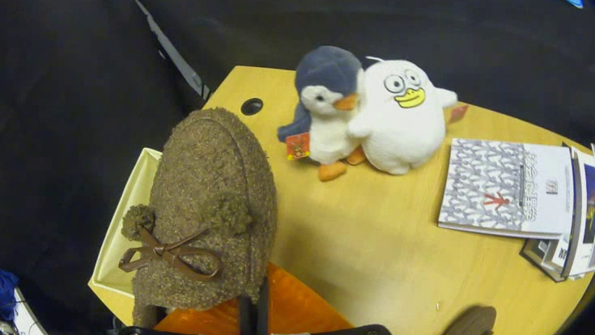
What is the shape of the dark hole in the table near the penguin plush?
Round
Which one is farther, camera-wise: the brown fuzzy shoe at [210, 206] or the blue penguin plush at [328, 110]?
the blue penguin plush
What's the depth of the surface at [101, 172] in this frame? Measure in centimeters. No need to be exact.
74 centimeters
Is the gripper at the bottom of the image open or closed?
It appears to be closed.
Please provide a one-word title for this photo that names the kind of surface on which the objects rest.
Tabletop
